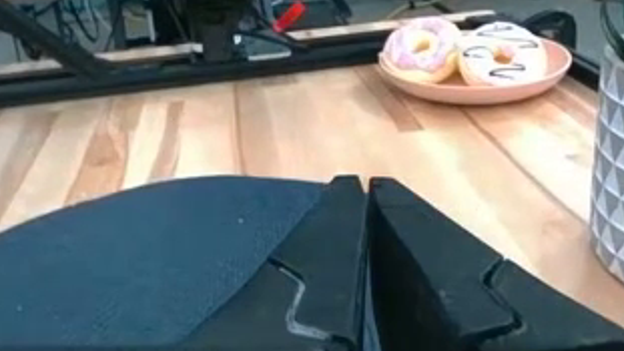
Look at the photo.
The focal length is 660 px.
Tell me if the pink donut would slide into a 20 centimeters opening without touching the sides.
[A] No [B] Yes
Answer: B
